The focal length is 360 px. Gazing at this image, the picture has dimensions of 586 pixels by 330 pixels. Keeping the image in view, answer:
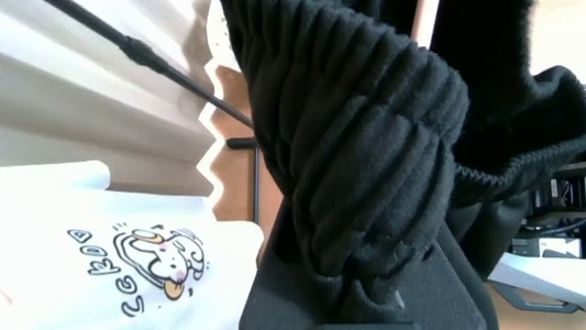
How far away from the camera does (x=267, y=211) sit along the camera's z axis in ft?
4.425

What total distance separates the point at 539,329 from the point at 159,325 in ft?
3.932

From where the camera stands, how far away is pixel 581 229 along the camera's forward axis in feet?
2.933

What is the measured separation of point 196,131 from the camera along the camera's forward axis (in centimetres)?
132.5

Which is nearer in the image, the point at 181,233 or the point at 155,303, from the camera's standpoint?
the point at 155,303

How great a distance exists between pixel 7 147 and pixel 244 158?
0.796 meters

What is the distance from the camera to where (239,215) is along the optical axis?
4.569 ft

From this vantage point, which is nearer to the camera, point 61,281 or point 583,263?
point 61,281

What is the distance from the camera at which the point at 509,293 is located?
91.6 cm

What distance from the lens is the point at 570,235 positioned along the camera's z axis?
0.900 metres

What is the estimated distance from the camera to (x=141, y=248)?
60.9cm

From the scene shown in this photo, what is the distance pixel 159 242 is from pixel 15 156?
1.093 feet

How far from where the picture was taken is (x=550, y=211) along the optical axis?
0.890 meters

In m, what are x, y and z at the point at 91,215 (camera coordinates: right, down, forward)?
(-0.353, 0.088, 0.643)

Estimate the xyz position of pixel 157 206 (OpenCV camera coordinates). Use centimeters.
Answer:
(-30.3, 9.3, 81.9)

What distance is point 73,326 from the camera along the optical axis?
40.9 cm

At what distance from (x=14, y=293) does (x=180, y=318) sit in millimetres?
201

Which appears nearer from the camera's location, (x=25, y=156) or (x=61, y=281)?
(x=61, y=281)

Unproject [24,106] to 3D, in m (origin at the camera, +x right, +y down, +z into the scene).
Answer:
(-0.538, -0.118, 0.743)

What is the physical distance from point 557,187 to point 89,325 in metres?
1.041

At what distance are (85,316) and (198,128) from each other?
3.195 ft
